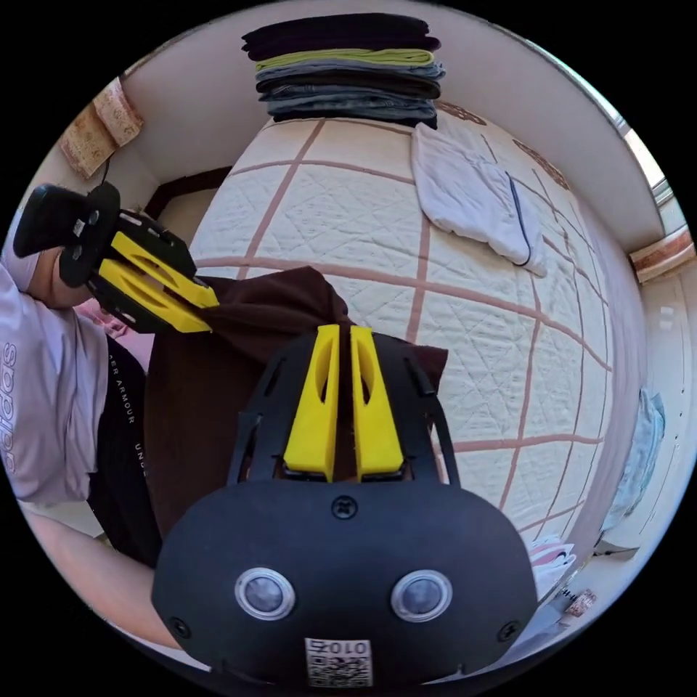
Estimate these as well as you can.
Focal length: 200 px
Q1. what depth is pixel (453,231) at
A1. That's 238 mm.

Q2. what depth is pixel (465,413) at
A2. That's 221 mm.

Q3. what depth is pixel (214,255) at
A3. That's 212 mm.

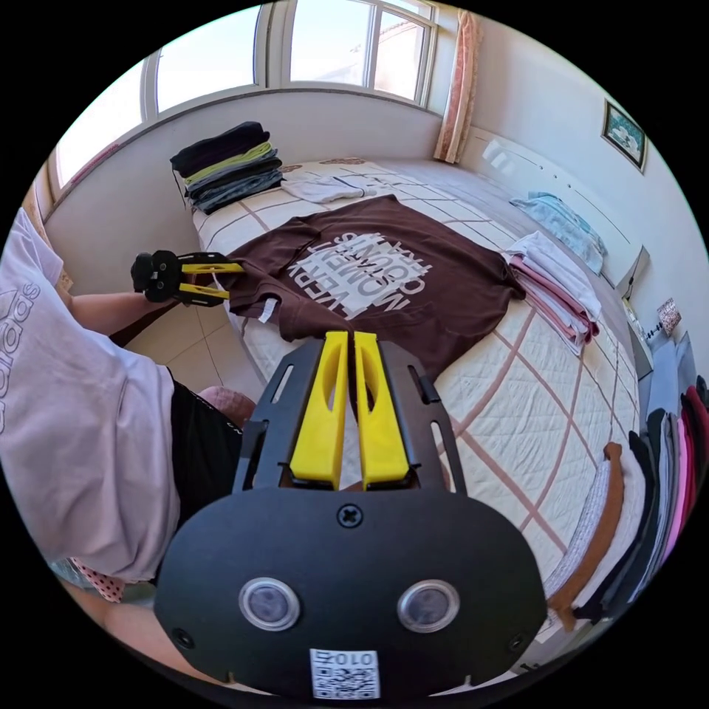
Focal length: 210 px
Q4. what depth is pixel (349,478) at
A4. That's 245 mm.

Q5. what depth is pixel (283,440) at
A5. That's 67 mm.

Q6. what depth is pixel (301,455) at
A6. That's 64 mm.

